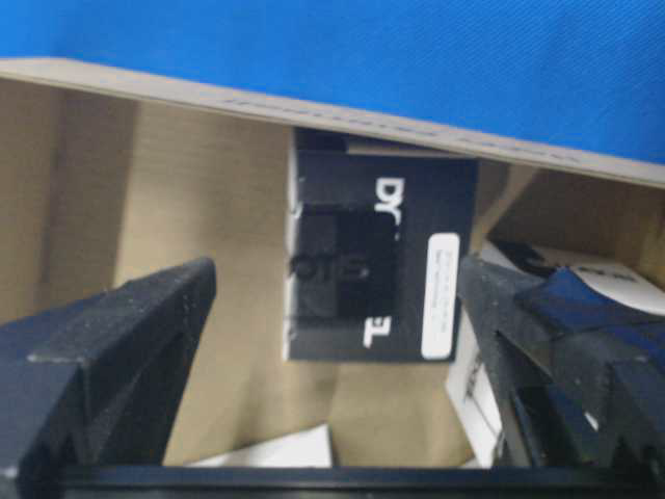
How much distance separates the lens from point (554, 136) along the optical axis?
22.4 cm

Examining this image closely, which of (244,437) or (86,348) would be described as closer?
(86,348)

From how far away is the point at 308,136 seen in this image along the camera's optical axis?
0.564 ft

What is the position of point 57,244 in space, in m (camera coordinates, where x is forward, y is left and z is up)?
(0.224, 0.090, 0.005)

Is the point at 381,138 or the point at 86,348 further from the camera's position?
the point at 381,138

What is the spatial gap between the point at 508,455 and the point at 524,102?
111 mm

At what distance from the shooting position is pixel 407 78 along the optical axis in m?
0.215

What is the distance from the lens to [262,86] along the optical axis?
21.3cm

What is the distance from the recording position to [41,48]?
0.675ft

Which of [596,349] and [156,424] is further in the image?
[156,424]

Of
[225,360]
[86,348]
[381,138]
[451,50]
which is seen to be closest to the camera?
[86,348]

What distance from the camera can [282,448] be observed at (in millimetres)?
247

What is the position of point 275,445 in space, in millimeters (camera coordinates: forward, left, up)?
(249, 19, -69)

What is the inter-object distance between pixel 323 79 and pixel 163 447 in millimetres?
131

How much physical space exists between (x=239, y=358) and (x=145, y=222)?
5.8cm

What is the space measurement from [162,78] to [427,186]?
0.089 meters

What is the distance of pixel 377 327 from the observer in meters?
0.182

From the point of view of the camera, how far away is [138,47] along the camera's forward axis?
0.208 metres

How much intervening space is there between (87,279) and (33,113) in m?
0.062

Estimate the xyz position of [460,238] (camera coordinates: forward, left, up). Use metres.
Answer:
(0.177, -0.035, 0.005)

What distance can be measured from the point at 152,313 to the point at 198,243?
0.375ft

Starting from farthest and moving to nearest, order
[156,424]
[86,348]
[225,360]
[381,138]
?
[225,360]
[381,138]
[156,424]
[86,348]

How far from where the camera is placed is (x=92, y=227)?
0.223 meters
